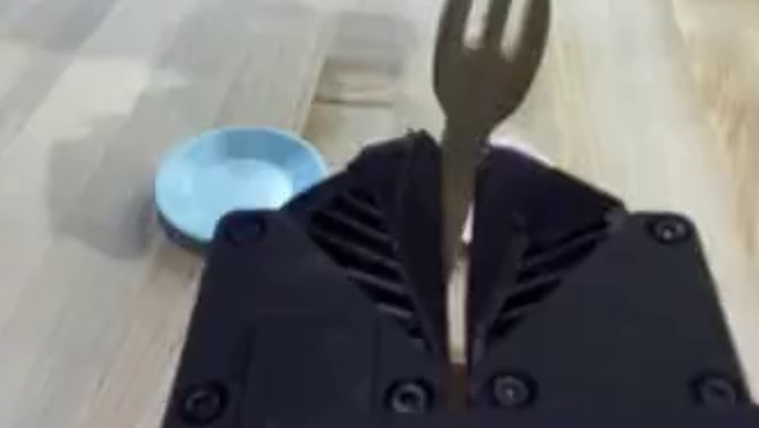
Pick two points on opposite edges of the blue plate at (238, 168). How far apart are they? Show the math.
Real span ~ 7.7 cm
Edges: (157, 209), (302, 141)
Apparent span = sqrt((302 - 157)**2 + (209 - 141)**2) = 160 px
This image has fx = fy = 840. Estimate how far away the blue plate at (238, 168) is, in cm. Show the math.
Depth = focal length * real span / apparent span = 840 * 7.7 / 160 = 40.4 cm
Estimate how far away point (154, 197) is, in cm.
39.3
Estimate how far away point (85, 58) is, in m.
0.472
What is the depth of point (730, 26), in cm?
58.2
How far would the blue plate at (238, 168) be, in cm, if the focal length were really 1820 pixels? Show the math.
Depth = focal length * real span / apparent span = 1820 * 7.7 / 160 = 87.6 cm
